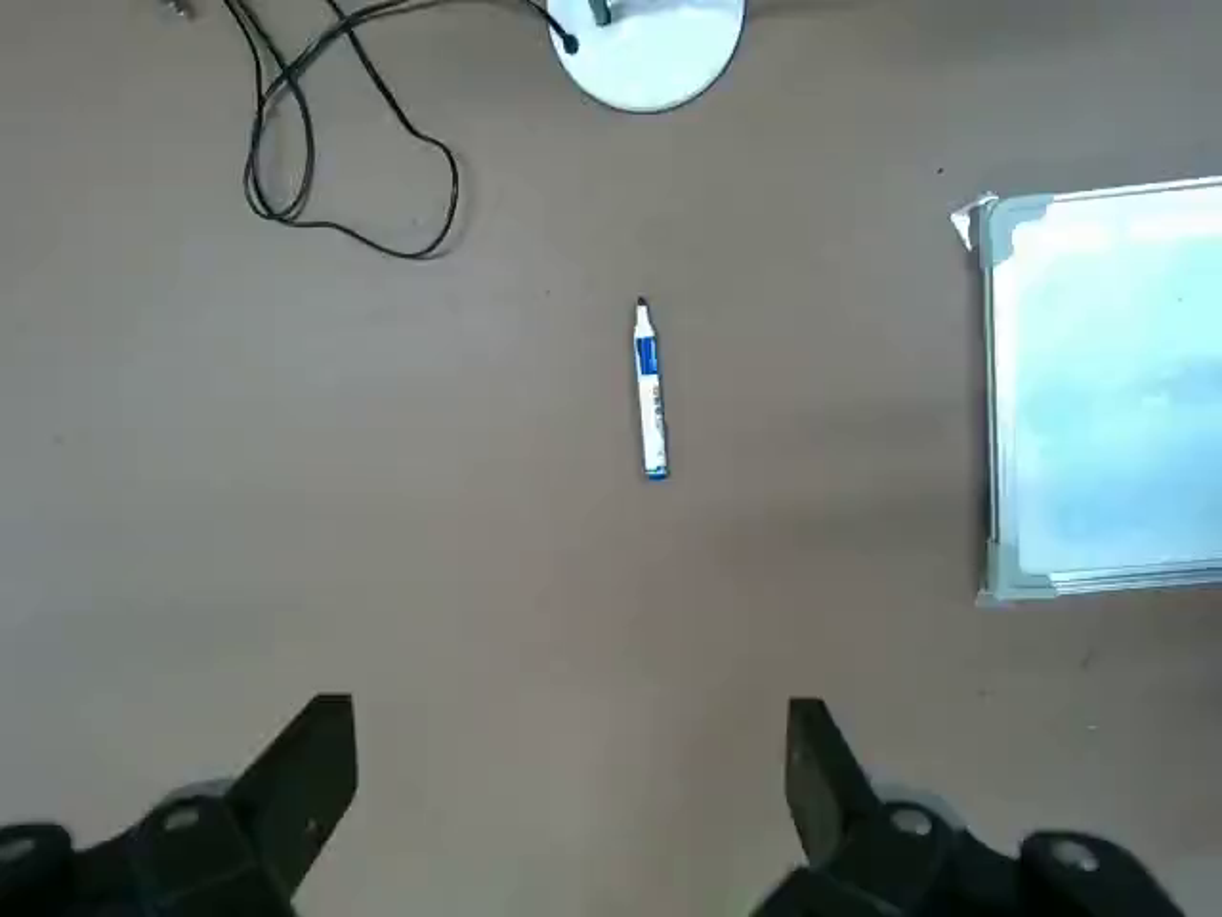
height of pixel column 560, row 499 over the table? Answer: 0.0 inches.
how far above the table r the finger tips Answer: 16.7 inches.
